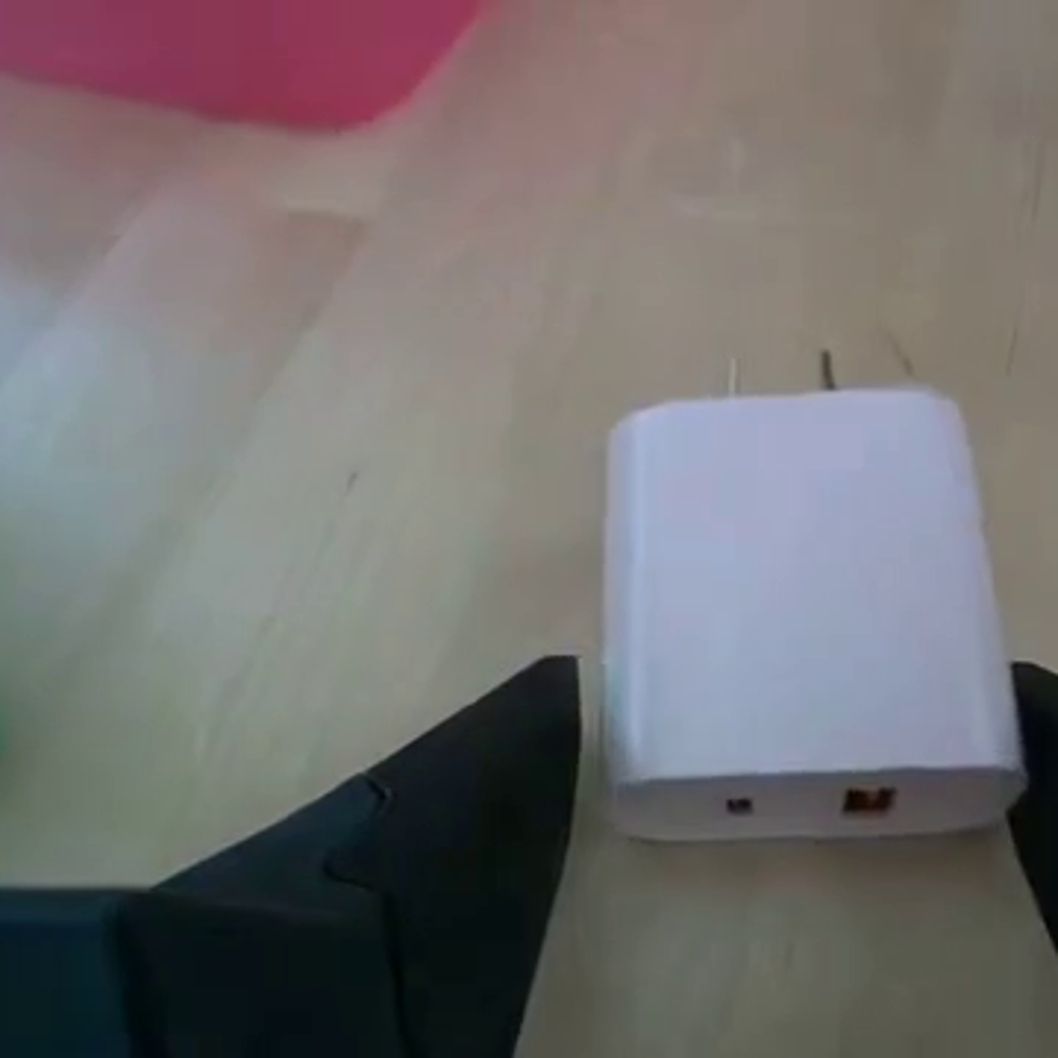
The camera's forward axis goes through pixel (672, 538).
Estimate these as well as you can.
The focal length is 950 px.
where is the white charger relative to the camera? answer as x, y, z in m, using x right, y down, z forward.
(0.013, 0.016, 0.092)
